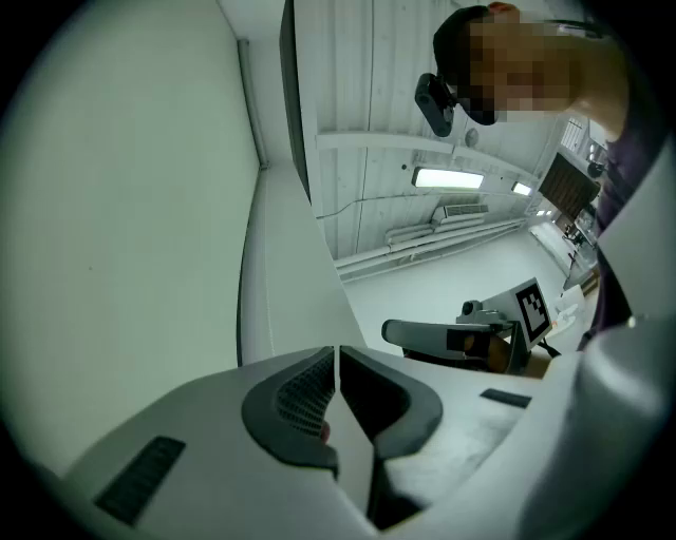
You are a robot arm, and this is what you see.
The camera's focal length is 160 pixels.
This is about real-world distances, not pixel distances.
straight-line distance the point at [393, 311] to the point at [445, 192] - 1966 millimetres.
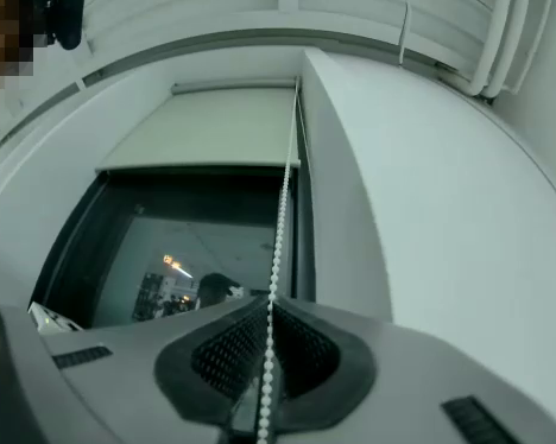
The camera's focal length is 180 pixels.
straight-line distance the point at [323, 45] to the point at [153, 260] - 1520 millimetres.
